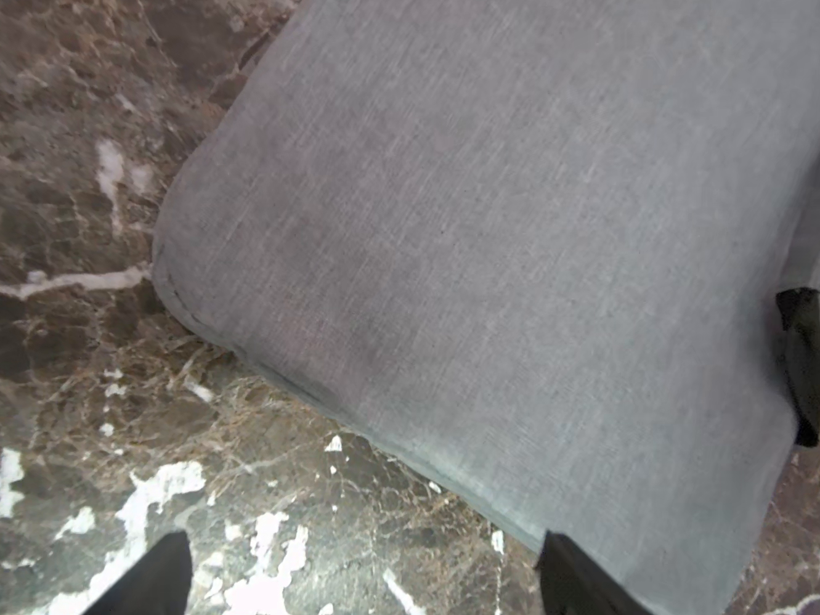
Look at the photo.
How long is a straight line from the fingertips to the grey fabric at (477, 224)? 106 mm
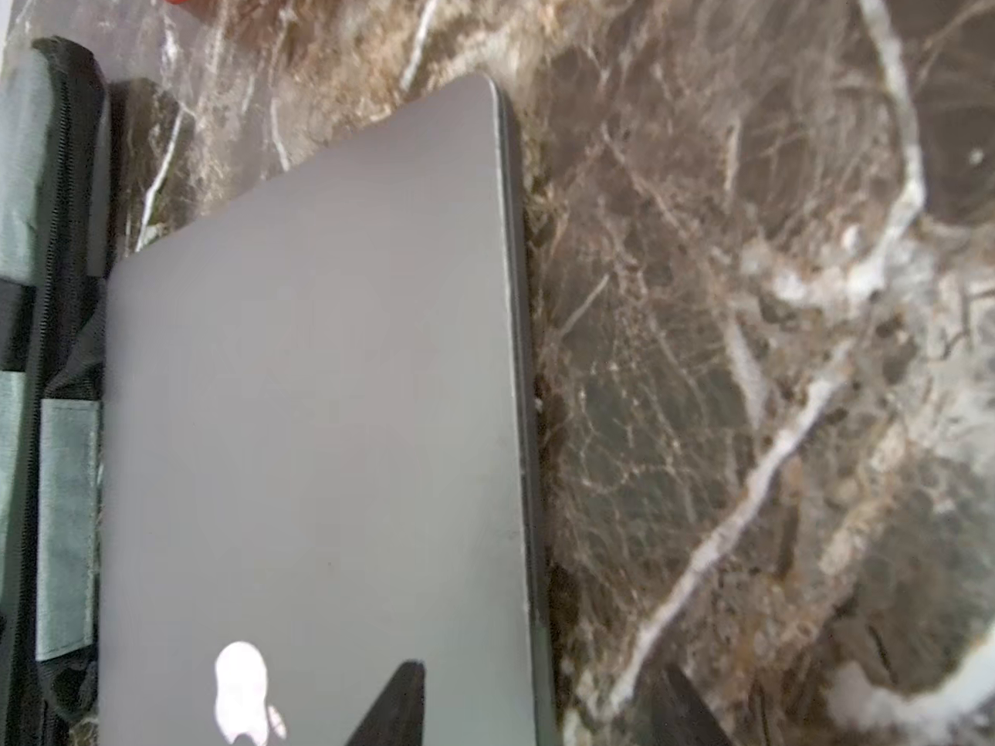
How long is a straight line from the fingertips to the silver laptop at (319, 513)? 87 mm
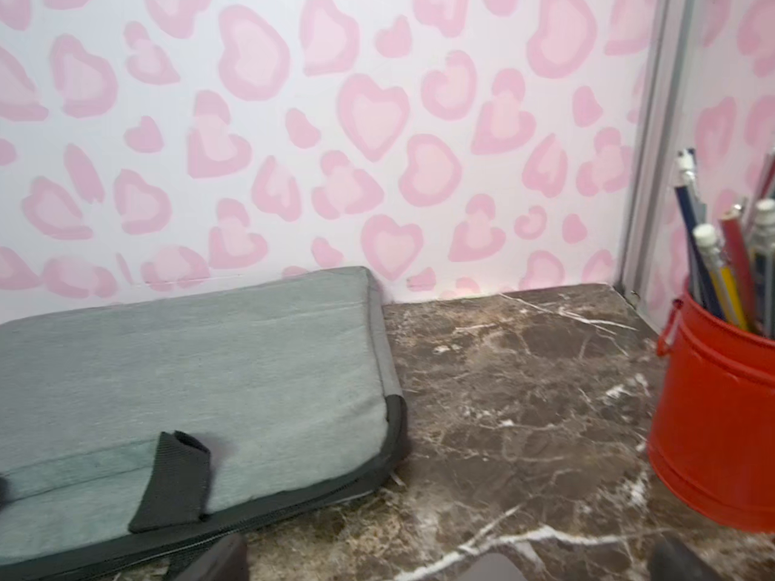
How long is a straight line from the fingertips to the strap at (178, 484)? 215 mm
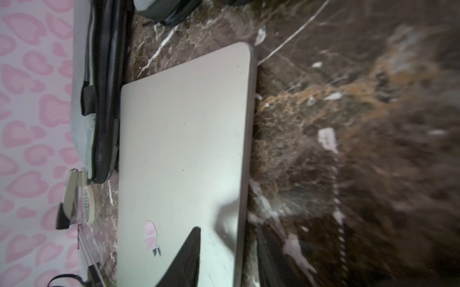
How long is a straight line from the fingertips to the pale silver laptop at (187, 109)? 87 mm
